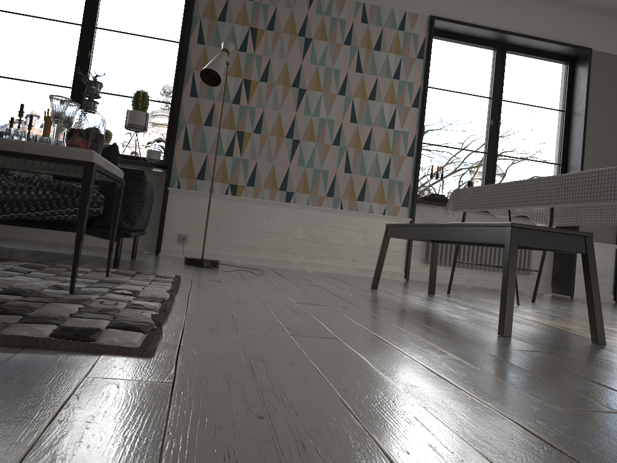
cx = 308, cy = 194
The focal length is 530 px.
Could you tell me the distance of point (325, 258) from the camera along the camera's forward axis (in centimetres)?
496

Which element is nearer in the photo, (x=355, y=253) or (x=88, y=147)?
(x=88, y=147)

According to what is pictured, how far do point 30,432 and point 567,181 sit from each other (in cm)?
270

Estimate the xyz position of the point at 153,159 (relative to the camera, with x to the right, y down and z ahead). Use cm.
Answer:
(-136, -31, 467)

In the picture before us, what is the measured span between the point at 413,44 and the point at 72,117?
12.6 ft

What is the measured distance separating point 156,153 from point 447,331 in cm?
334

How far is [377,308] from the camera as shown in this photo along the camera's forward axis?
100 inches

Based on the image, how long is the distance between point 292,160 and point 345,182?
55 centimetres

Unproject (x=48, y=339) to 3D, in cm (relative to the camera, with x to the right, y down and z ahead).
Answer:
(-56, 31, 115)

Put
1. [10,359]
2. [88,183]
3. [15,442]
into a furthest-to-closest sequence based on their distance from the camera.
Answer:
[88,183]
[10,359]
[15,442]

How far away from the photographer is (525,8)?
5.53 metres

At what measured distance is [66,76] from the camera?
33.9 meters

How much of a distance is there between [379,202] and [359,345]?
3.58m

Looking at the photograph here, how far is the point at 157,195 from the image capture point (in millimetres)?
4973

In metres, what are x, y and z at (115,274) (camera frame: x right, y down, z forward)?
(-0.93, 0.38, 2.57)

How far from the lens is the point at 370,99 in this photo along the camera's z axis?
5.14 metres

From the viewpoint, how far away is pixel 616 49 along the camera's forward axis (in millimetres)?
5716

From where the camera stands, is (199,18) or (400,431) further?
(199,18)

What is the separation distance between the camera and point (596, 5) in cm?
546

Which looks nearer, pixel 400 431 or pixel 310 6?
pixel 400 431

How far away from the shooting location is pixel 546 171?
4027 cm

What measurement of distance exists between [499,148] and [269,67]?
37.6 m

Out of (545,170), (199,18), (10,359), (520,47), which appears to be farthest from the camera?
(545,170)
